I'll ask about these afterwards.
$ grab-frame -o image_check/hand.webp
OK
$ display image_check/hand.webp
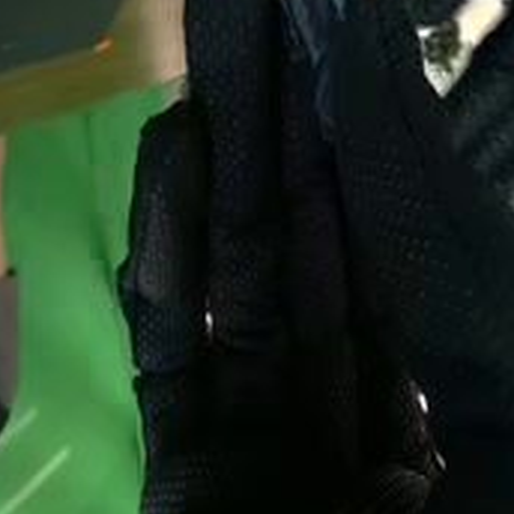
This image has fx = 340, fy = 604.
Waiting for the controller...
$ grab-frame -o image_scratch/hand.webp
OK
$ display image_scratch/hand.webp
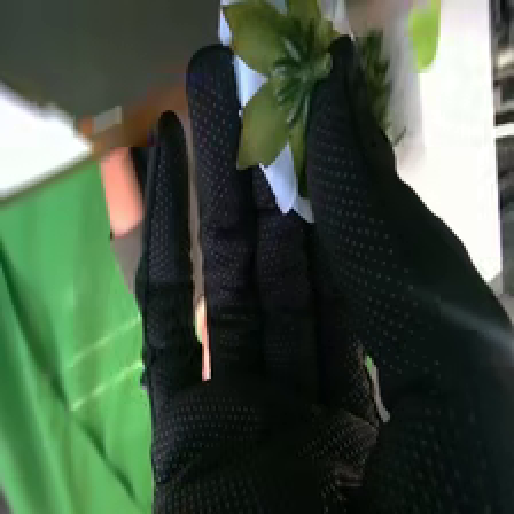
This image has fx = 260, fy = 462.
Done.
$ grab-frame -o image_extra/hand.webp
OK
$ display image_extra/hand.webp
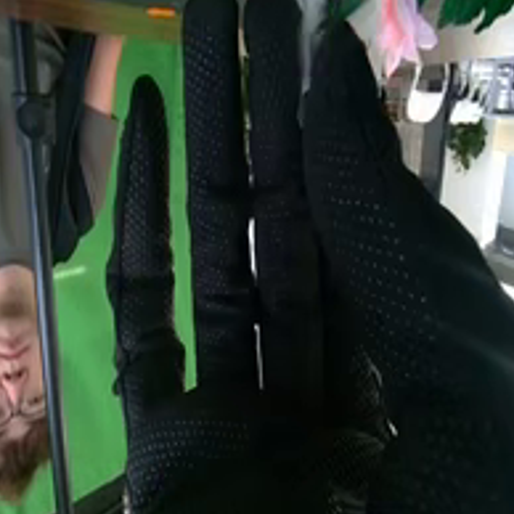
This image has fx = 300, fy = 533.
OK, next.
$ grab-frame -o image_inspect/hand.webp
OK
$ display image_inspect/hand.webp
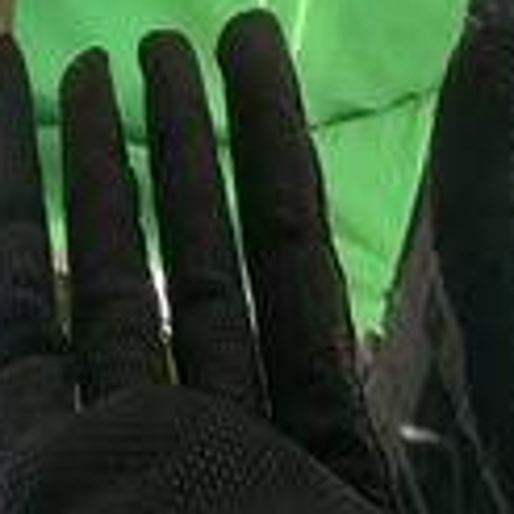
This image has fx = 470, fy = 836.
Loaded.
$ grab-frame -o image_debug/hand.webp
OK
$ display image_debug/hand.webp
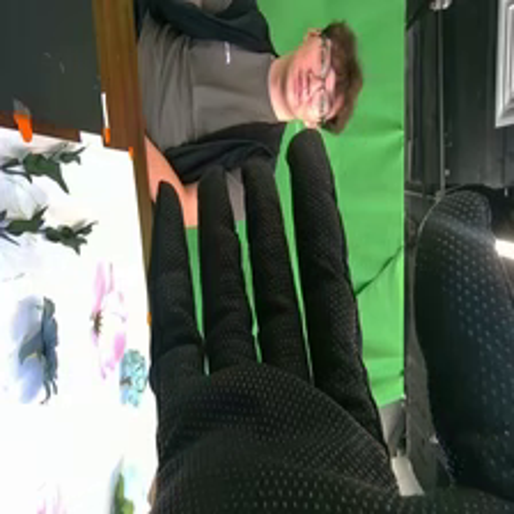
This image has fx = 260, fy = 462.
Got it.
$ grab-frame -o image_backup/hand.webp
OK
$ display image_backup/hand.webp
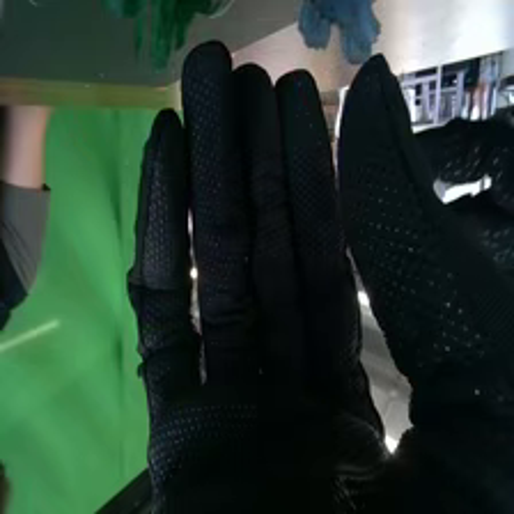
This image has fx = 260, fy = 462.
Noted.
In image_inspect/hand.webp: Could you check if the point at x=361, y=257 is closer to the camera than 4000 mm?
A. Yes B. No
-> A. Yes
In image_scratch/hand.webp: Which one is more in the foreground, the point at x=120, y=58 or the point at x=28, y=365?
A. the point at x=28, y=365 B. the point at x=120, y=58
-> B. the point at x=120, y=58
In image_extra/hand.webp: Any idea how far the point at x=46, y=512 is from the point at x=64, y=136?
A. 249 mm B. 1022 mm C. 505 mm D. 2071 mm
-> B. 1022 mm
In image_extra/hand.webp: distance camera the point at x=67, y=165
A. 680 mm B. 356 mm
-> A. 680 mm
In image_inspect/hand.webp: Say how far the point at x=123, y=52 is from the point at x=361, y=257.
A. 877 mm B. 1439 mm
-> A. 877 mm
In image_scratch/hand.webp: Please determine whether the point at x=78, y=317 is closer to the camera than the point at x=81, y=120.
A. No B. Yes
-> A. No
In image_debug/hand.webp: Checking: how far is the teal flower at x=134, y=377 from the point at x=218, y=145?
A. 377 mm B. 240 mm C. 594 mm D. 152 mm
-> C. 594 mm
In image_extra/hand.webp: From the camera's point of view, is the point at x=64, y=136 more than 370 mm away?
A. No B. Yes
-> B. Yes
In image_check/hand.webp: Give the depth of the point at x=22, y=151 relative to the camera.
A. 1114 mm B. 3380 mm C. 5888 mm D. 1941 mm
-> A. 1114 mm
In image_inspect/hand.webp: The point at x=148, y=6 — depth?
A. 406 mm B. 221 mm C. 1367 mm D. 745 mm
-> C. 1367 mm
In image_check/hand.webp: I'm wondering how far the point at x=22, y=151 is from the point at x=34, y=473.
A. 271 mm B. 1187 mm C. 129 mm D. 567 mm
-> D. 567 mm
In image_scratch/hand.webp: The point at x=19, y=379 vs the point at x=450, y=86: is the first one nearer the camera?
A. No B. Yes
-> B. Yes
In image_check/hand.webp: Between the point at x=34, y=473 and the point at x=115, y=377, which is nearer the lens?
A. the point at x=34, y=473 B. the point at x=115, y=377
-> A. the point at x=34, y=473
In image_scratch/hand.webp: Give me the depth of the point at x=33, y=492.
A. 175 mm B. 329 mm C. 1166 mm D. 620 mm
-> C. 1166 mm
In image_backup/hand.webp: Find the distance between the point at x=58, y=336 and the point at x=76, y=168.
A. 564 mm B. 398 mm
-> B. 398 mm
